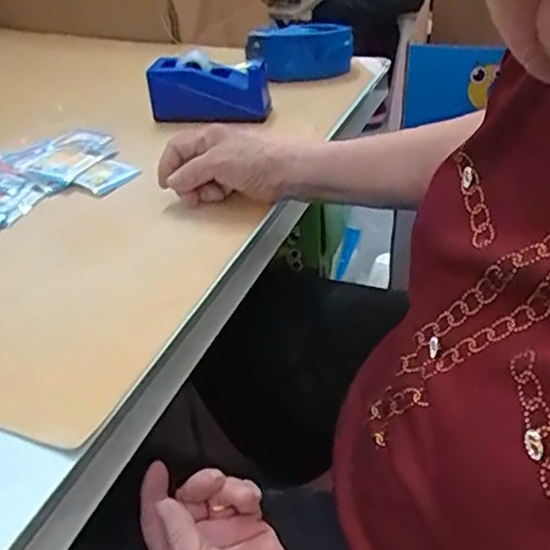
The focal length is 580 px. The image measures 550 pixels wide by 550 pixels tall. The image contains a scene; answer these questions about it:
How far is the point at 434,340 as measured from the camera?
1.038 ft

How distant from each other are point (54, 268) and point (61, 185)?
3.54 inches

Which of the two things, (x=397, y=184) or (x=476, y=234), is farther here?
(x=397, y=184)

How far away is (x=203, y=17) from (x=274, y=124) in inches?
19.18

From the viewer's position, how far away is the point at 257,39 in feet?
2.744

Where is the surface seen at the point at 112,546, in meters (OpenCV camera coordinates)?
(-0.154, 0.258, 0.545)

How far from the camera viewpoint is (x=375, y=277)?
1104 mm

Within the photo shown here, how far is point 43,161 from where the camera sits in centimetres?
64.4

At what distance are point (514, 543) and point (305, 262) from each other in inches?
21.09

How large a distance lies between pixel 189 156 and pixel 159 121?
22.2 centimetres

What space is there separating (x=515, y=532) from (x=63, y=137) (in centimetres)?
63.1

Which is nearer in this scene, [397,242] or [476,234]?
[476,234]

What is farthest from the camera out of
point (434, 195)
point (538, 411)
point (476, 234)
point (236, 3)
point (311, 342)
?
point (236, 3)

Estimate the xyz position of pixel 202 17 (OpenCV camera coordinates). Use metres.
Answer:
(-0.137, -0.485, 1.083)

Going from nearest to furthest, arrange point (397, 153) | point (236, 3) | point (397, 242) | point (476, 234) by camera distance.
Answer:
point (476, 234) → point (397, 153) → point (397, 242) → point (236, 3)

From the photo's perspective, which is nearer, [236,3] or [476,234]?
[476,234]

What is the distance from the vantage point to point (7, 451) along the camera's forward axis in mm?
353

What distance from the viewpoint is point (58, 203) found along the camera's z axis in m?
0.609

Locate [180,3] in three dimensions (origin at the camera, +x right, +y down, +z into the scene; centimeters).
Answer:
(-17.0, -48.6, 103.2)

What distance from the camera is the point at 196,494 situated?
42.1cm

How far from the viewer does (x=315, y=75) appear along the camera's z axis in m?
0.820

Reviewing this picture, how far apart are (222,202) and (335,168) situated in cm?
11.7

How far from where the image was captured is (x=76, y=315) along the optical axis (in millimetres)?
632
